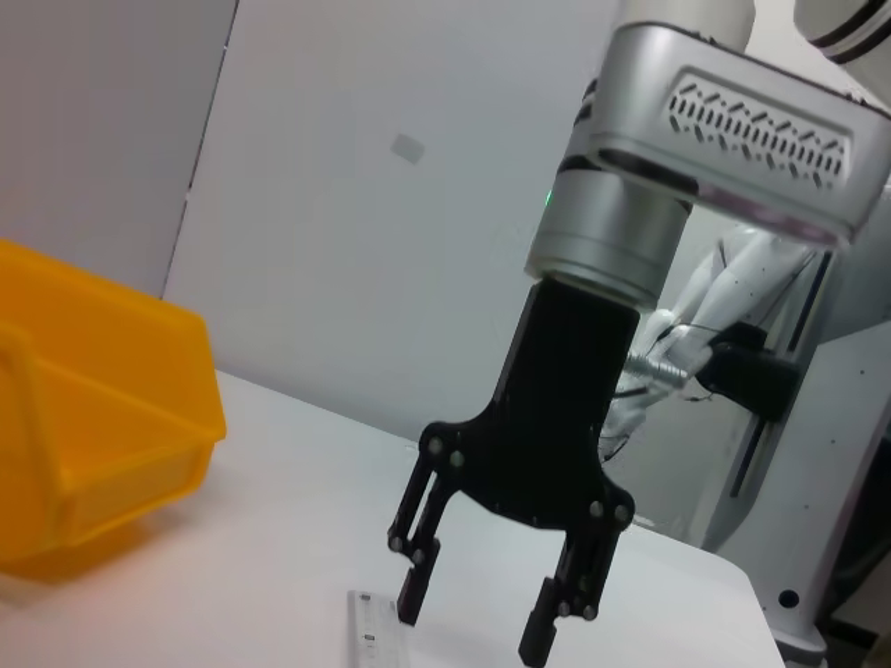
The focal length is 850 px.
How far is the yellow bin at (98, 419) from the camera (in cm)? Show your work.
True span: about 16.0 cm
Edge pixels: (113, 283), (113, 557)
Span in the image = 557 - 283 = 274 px
Distance = focal length * true span / span in the image = 850 * 16.0 / 274 = 49.6 cm
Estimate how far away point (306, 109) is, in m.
0.82
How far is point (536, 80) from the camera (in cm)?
78.5
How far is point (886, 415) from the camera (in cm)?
187.6
